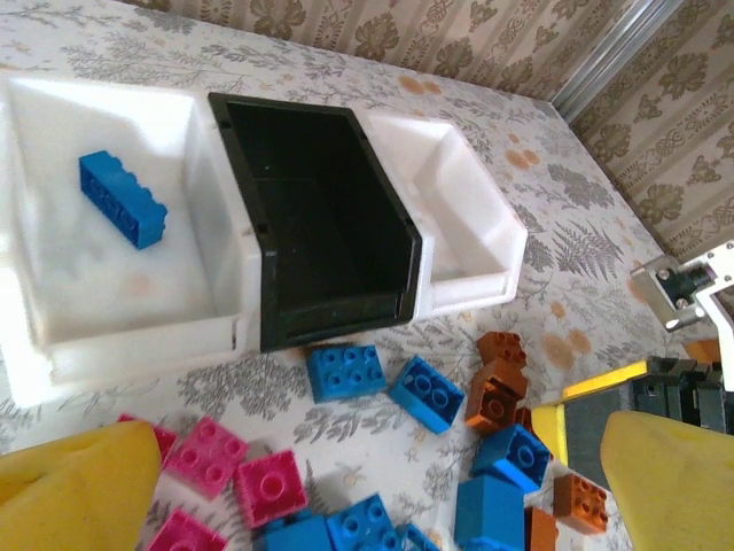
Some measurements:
Prompt: Between the magenta-pink lego seen at <268, 487> and the blue brick seen at <421, 390>, which object is the closer one to the gripper's fingertips?
a. the magenta-pink lego b. the blue brick
Response: a

Prompt: Which direction in the image should the blue lego seen at <116, 192> move to be in line with the gripper? Choose right or left.
a. left b. right
Response: b

Prompt: With respect to the picture, does the blue lego seen at <116, 192> head down or up to reach the magenta-pink lego seen at <268, 487>?
a. down b. up
Response: a

